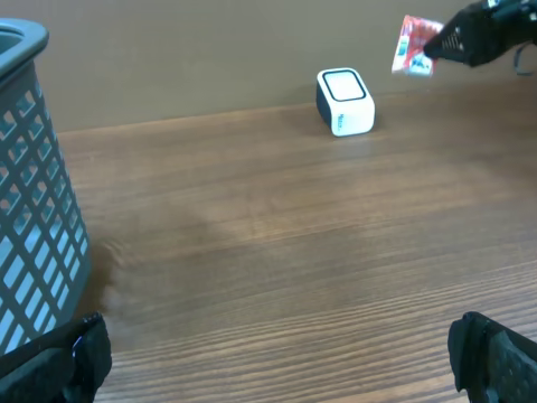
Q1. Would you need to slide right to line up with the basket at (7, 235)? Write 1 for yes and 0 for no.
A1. 0

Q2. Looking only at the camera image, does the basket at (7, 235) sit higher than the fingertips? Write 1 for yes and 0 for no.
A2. 1

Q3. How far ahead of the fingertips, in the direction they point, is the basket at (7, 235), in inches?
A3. approximately 6.5 inches

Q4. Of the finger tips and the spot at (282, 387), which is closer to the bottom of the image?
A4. the spot at (282, 387)

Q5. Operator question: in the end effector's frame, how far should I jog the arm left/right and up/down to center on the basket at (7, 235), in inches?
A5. left 8.4 inches and down 2.9 inches

